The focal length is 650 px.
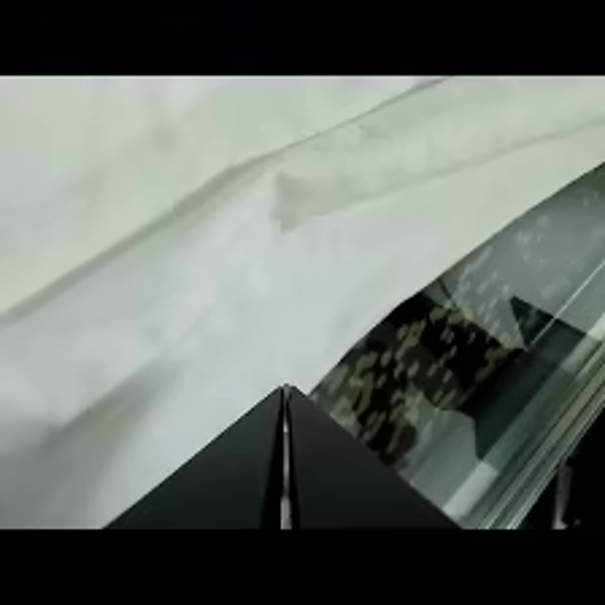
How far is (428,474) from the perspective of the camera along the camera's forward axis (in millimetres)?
427

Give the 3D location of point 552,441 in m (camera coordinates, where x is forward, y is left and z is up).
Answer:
(0.576, -0.240, -0.115)

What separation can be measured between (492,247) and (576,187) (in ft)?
0.317

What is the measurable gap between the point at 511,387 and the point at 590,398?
17.5 cm

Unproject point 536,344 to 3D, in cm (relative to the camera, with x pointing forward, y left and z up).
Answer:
(47.4, -18.6, -2.3)

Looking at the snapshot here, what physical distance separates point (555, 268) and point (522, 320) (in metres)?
0.042

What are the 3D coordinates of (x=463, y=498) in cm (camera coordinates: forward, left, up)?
(48.8, -13.6, -14.0)

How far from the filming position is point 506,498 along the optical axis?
0.552 metres

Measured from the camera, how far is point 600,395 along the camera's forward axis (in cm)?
60.3

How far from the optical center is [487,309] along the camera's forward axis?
15.51 inches

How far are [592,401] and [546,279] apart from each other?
21.9 cm

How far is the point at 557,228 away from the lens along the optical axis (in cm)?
42.0

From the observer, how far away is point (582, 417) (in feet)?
1.935

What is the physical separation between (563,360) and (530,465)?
102mm

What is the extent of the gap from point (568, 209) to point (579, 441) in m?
0.264

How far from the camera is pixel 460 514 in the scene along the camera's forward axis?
1.637 ft

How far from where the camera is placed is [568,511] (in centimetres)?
65.2

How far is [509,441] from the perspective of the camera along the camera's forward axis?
0.515m
